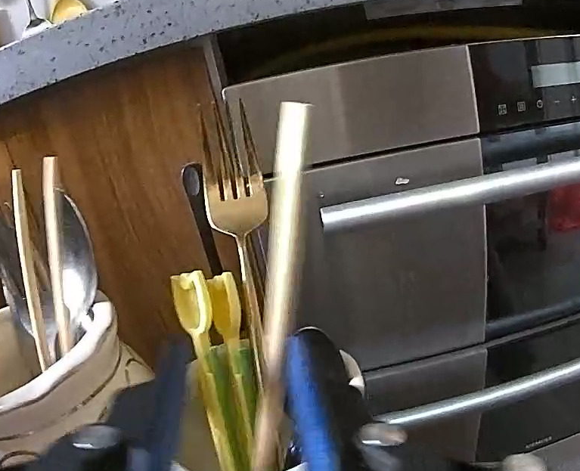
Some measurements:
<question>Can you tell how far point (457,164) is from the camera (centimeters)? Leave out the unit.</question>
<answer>37.3</answer>
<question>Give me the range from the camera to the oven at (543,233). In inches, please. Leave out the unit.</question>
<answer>15.9</answer>
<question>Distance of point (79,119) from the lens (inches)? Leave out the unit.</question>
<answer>13.5</answer>
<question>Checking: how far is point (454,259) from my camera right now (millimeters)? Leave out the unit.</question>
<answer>407</answer>
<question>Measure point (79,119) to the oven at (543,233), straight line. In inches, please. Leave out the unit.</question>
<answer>16.9</answer>
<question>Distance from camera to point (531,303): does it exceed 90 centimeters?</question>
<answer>Nope.</answer>
